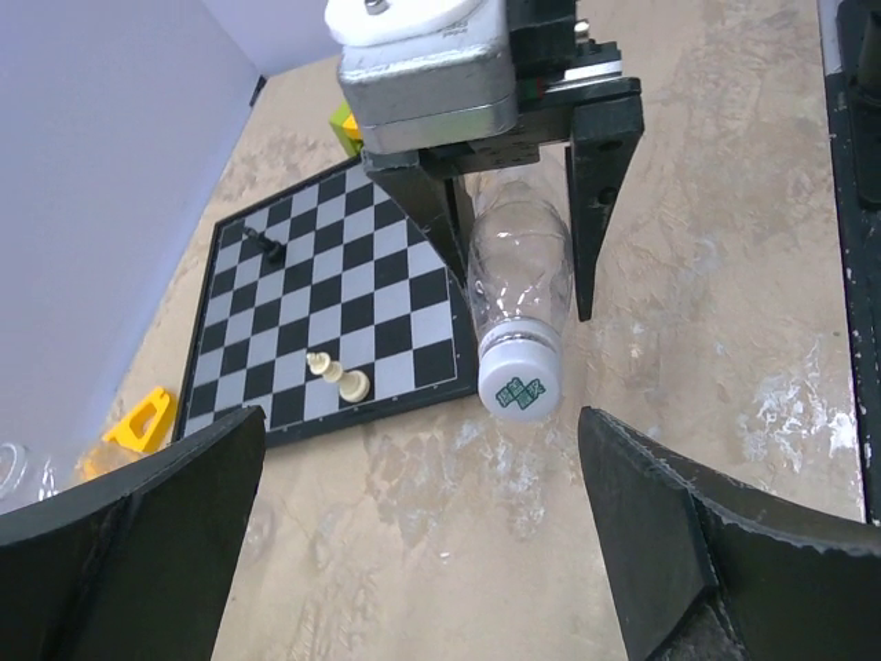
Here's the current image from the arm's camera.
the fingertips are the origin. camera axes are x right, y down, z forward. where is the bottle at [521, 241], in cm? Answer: [3.8, -6.3, 7.4]
